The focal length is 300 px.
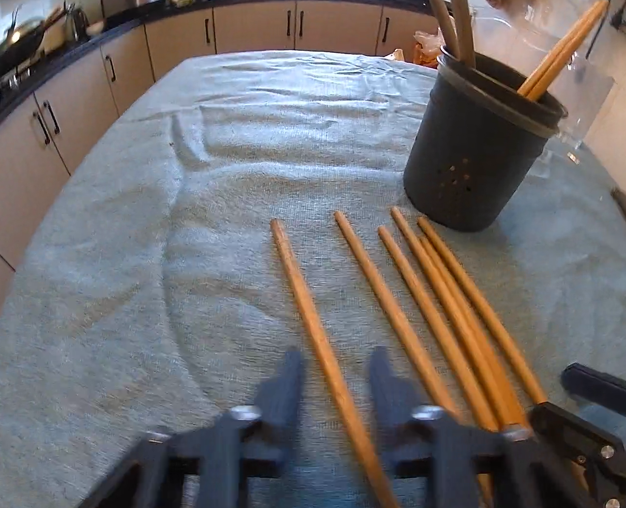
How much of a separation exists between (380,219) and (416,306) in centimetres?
6.0

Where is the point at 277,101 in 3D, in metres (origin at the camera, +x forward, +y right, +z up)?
(0.272, -0.038, 0.155)

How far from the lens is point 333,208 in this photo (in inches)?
7.18

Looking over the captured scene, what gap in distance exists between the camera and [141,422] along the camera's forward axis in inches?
4.04

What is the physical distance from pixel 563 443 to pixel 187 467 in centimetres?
15.0

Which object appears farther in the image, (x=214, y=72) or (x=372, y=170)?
(x=214, y=72)

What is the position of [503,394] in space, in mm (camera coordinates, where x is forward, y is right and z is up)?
(111, 92, -67)

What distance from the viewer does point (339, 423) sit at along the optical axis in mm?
111

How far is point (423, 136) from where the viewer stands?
16.2cm

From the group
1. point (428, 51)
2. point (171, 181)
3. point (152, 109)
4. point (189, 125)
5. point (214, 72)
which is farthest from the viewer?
point (428, 51)

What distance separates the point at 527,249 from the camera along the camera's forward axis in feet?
0.57

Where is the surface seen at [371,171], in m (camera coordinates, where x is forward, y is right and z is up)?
(0.207, 0.042, 0.060)

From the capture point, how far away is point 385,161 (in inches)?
8.55

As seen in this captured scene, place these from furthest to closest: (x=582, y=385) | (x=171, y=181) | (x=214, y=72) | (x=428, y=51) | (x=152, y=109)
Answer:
(x=428, y=51)
(x=214, y=72)
(x=152, y=109)
(x=171, y=181)
(x=582, y=385)

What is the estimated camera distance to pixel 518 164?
0.425 feet

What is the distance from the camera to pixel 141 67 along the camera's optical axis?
3.378 feet

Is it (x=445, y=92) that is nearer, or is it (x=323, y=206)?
(x=445, y=92)

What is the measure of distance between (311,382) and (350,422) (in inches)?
0.95

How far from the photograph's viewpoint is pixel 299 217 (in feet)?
0.58

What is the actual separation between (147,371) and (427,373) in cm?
13.2

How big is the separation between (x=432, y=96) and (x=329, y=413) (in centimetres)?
17.2

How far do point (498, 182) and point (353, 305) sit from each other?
0.11 meters
